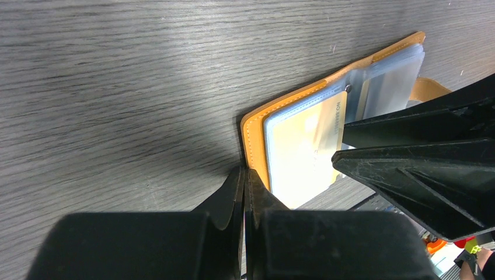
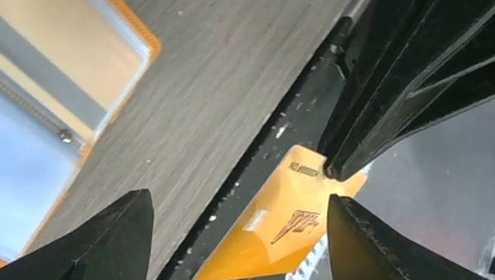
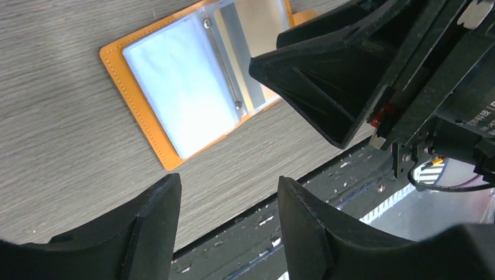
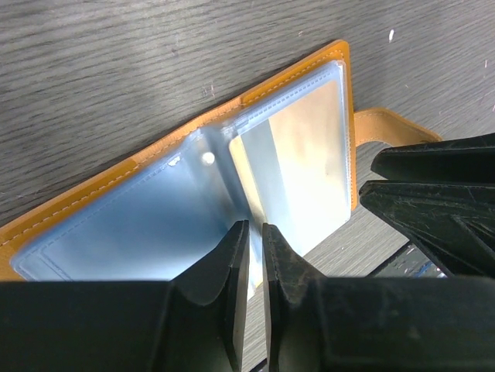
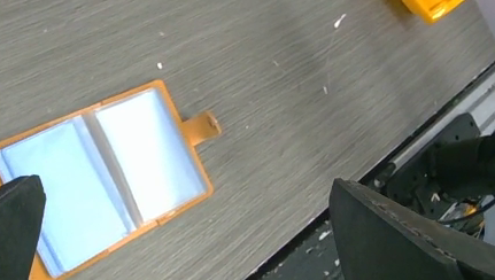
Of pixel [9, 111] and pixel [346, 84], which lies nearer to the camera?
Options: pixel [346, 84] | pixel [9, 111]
pixel [9, 111]
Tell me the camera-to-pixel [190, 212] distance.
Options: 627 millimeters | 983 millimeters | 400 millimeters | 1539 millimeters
400 millimeters
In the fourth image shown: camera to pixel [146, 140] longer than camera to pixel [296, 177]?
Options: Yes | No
No
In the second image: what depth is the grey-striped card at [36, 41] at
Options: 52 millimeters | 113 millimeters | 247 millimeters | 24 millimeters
247 millimeters
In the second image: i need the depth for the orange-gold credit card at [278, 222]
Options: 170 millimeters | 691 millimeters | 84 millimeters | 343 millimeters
170 millimeters
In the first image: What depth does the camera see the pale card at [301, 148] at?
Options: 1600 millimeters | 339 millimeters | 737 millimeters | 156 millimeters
156 millimeters
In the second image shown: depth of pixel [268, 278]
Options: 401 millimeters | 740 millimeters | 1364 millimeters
401 millimeters
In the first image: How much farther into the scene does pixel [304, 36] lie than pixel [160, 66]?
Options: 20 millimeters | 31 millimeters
31 millimeters
